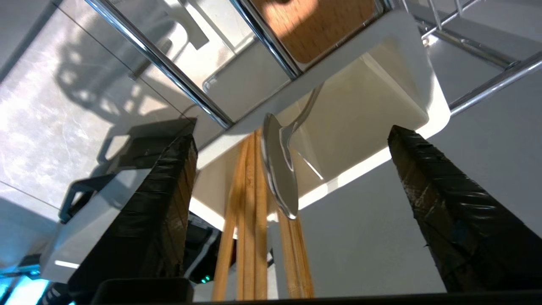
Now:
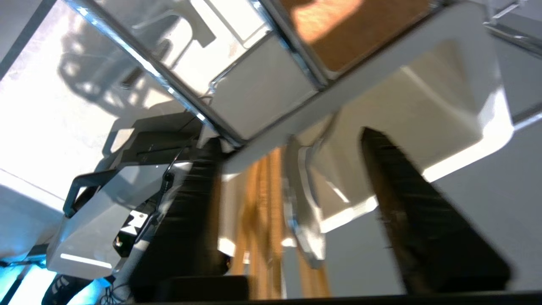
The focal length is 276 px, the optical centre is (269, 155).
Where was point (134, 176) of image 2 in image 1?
[131, 180]
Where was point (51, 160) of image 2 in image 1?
[46, 168]
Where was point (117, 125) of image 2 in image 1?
[113, 132]
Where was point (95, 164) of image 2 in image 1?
[90, 171]
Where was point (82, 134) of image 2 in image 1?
[77, 141]
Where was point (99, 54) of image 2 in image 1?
[96, 63]
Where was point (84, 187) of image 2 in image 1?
[80, 192]
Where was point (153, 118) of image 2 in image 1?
[148, 125]
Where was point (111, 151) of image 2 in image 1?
[106, 157]
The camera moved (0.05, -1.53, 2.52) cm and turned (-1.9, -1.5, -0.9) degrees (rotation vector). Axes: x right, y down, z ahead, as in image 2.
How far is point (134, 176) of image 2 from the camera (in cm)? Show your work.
In image 1: (131, 180)
Lens distortion: small
Corrected for the turn = (131, 180) rotated by (1.9, 1.5, 0.9) degrees = (140, 168)
Parallax in y = 168 - 176 = -8 px, too small to triangulate
Estimated depth ≈ 59.5 cm
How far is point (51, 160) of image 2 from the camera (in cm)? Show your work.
In image 1: (46, 168)
Lens distortion: small
Corrected for the turn = (46, 168) rotated by (1.9, 1.5, 0.9) degrees = (58, 155)
Parallax in x = 58 - 51 = 7 px, too small to triangulate
Estimated depth ≈ 88.0 cm
